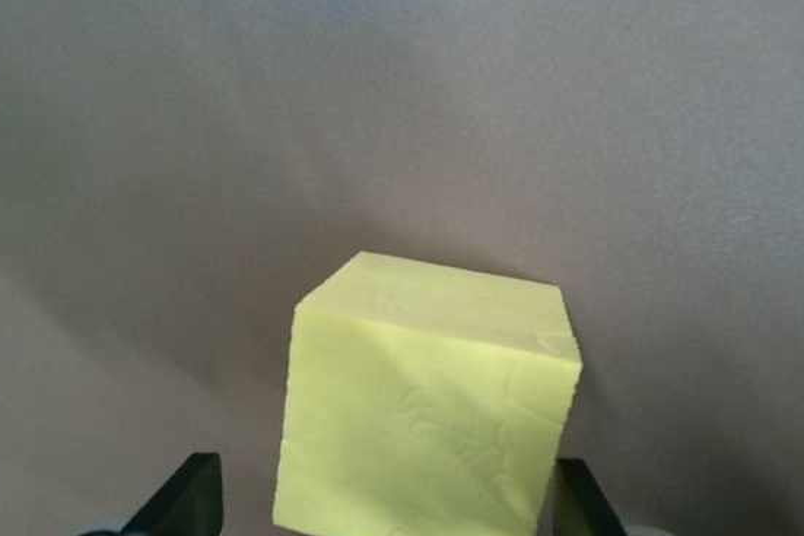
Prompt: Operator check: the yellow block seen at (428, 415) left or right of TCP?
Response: Should be right.

